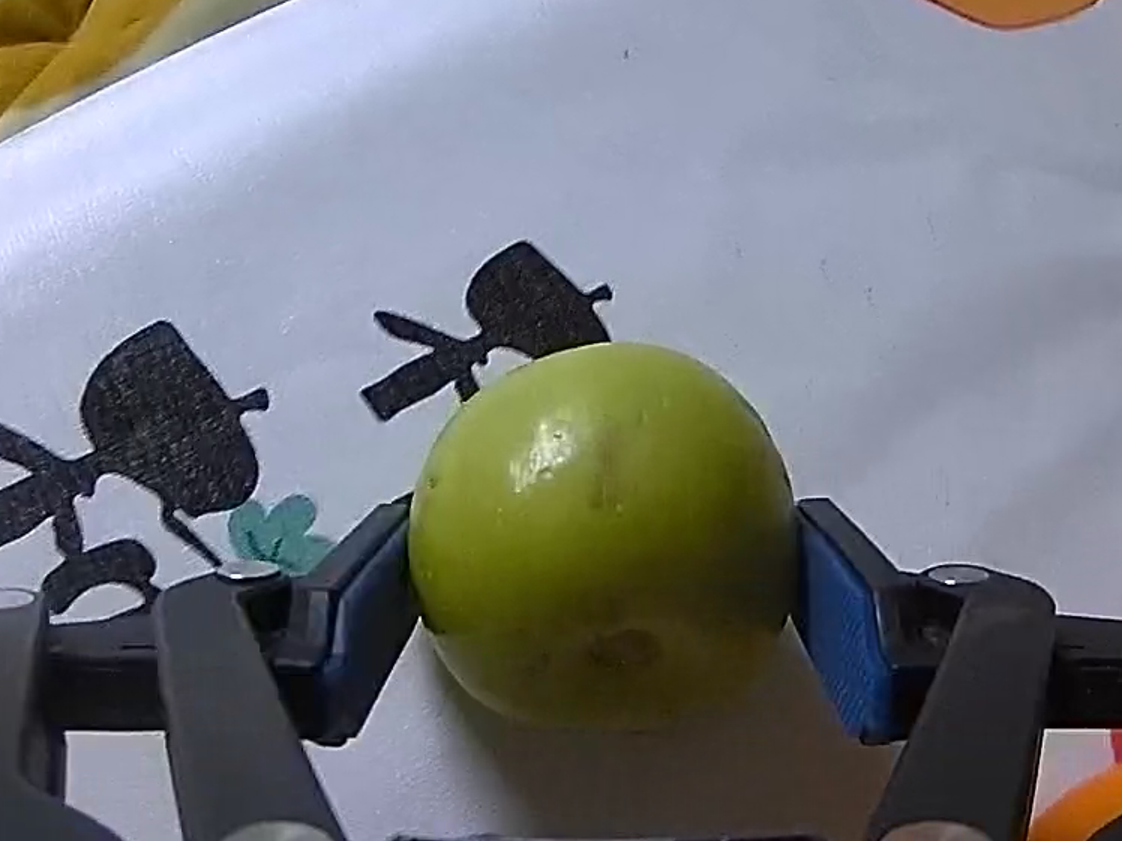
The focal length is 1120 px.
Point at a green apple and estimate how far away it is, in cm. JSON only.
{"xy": [605, 559], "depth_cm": 11.8}
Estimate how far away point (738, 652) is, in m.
0.126
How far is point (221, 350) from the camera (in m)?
0.183
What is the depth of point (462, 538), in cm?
12.3
